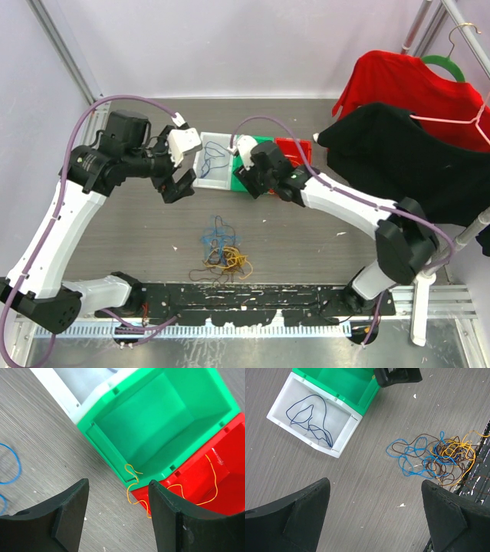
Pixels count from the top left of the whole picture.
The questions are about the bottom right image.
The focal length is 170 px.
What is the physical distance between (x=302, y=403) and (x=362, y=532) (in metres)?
0.37

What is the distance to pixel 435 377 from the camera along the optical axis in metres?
0.41

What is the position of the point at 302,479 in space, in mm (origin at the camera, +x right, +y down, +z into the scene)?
(-178, 53, 464)

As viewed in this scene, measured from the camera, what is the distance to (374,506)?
17.02 inches

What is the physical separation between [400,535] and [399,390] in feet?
1.23

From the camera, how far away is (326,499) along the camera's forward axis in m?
0.14

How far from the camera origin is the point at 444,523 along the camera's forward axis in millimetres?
94

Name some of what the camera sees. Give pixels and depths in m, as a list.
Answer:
- white bin (345, 431): 0.399 m

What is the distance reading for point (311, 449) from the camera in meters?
0.46

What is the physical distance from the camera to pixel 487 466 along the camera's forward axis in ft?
1.27

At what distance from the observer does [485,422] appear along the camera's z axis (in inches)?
15.24

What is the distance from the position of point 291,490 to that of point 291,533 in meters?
0.42

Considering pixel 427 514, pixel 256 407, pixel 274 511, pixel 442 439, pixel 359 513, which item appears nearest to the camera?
pixel 274 511

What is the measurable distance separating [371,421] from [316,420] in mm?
149

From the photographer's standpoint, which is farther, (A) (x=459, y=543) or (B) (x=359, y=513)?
(B) (x=359, y=513)

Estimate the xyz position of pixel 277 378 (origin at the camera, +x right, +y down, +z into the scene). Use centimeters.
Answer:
(-24.7, -22.5, 47.3)

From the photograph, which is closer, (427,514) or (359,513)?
(427,514)

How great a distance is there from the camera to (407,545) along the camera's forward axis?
42.0 centimetres
